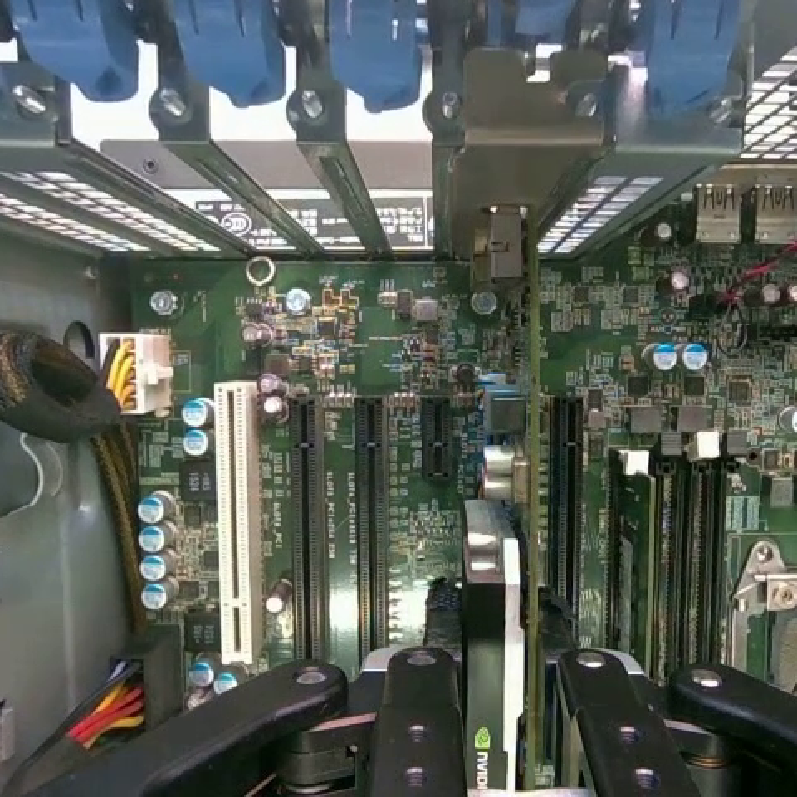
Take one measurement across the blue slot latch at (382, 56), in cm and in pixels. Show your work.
Real size ≈ 1.2 cm
Opposite edges: (329, 56), (420, 56)
Apparent size = 420 - 329 = 91 px
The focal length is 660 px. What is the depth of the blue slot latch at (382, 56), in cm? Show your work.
Depth = focal length × real size / apparent size = 660 × 1.2 / 91 = 8.7 cm
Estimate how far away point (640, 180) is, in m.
0.115
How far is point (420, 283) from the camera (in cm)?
20.6
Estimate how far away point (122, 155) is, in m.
0.106
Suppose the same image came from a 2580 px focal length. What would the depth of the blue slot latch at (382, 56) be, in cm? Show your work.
Depth = focal length × real size / apparent size = 2580 × 1.2 / 91 = 34.0 cm
